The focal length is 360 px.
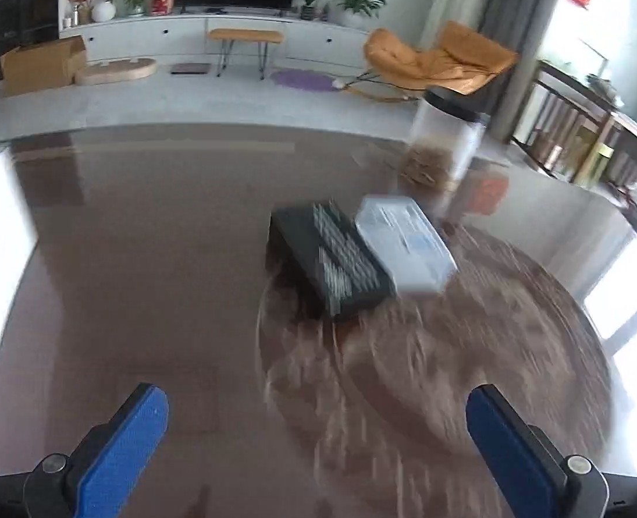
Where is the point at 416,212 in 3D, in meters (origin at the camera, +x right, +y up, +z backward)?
(0.099, 0.048, -0.352)

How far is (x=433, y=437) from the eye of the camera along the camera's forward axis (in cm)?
22.0

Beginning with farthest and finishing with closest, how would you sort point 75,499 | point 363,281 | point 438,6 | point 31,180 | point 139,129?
point 438,6 → point 139,129 → point 31,180 → point 363,281 → point 75,499

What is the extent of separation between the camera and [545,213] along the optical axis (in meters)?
0.510

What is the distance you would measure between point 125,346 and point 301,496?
0.158m

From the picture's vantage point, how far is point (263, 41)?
6.797ft

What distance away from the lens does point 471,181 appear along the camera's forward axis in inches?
20.22

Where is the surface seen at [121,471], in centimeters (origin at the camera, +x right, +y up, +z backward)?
(-5.0, -5.3, -6.9)

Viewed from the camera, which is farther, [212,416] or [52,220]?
[52,220]

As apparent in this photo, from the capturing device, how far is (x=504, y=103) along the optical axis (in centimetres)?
224.3

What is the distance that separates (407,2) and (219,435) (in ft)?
10.302

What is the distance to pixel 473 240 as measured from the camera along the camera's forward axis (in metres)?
0.398

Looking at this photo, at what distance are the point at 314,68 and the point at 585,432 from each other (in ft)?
9.238

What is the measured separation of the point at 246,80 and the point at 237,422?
239.2 cm

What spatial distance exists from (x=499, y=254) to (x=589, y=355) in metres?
0.164

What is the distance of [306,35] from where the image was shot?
2.325 m

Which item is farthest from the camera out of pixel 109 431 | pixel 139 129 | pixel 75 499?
pixel 139 129

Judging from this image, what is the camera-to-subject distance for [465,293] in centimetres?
33.1

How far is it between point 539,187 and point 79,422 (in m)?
0.749

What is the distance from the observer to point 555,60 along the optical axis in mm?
1871

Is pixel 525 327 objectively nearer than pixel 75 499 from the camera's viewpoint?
No

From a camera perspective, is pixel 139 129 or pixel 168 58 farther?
pixel 168 58

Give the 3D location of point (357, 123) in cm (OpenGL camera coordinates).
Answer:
(21.9, 76.6, -191.0)
